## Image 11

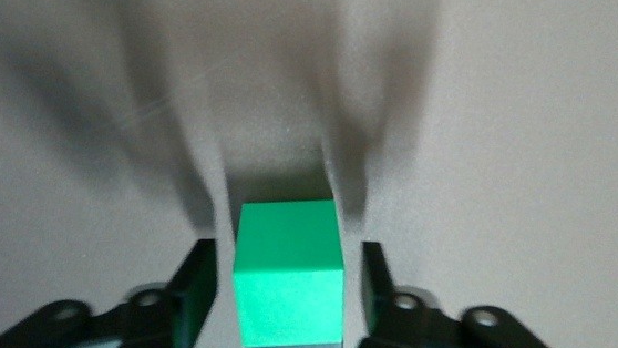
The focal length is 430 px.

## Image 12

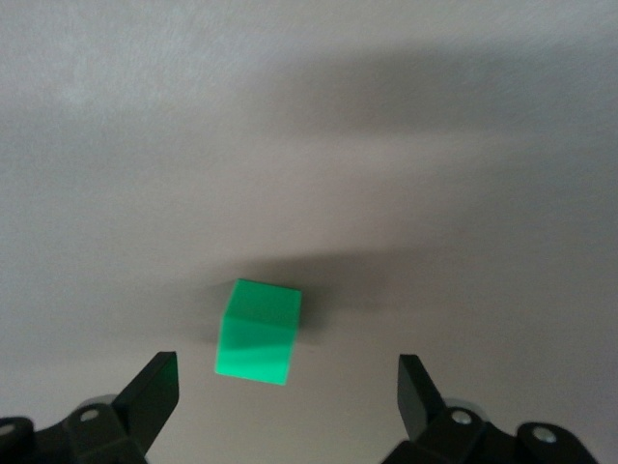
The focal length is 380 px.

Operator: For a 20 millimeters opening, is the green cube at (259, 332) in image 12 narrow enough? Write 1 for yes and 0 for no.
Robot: 0
